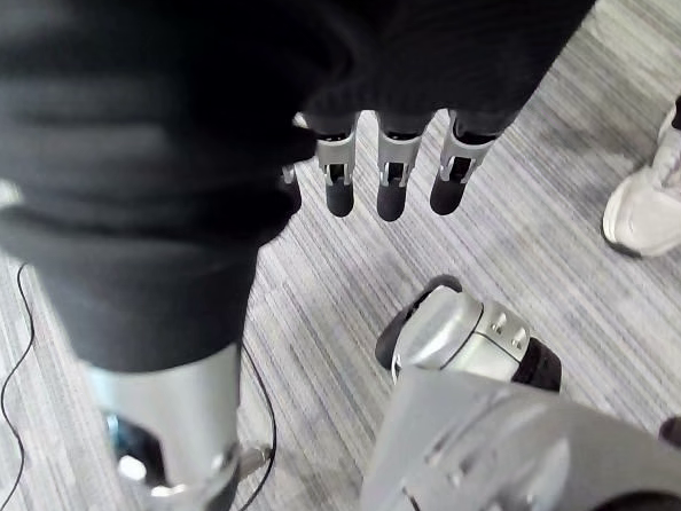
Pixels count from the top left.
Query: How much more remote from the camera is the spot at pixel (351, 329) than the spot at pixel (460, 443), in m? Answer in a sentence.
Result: The spot at pixel (351, 329) is 0.410 meters farther back.
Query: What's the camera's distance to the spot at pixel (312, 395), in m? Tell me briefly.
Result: About 0.586 meters from the camera.
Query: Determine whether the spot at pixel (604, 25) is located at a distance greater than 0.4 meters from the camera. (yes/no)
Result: Yes.
